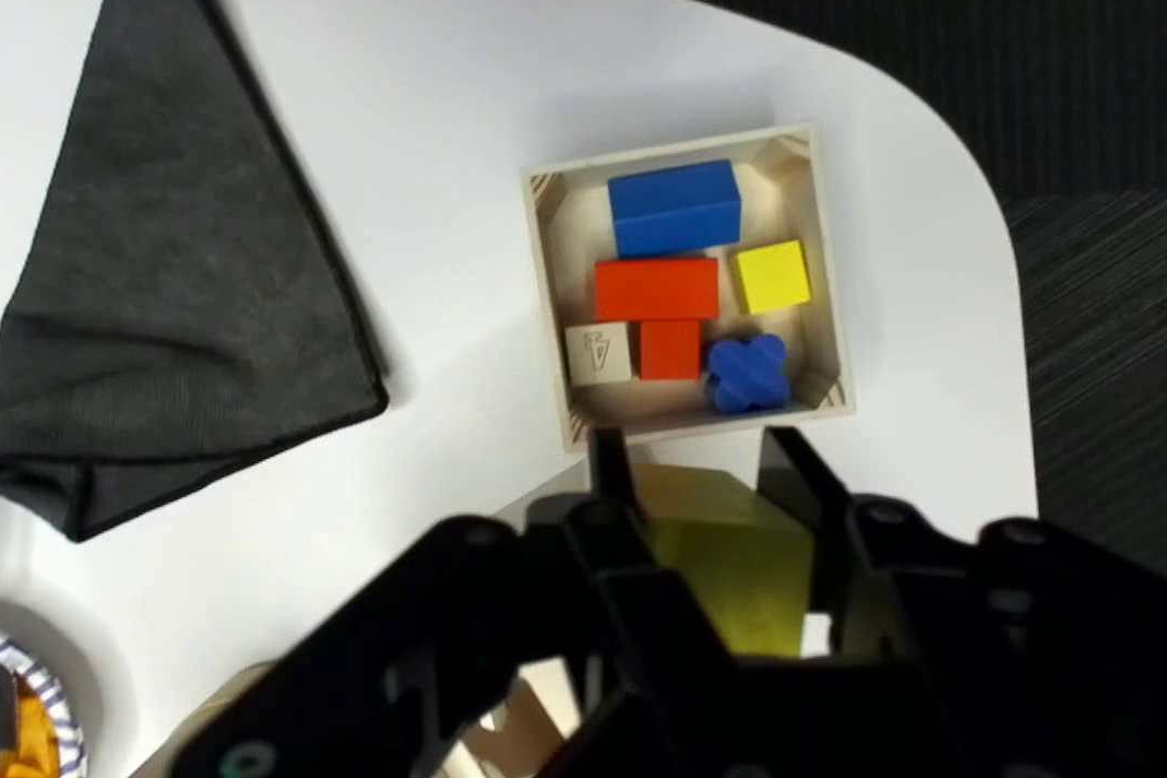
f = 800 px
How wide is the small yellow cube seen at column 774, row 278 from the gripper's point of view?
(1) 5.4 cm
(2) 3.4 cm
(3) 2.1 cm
(2) 3.4 cm
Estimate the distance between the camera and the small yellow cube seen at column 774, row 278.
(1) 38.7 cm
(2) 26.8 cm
(1) 38.7 cm
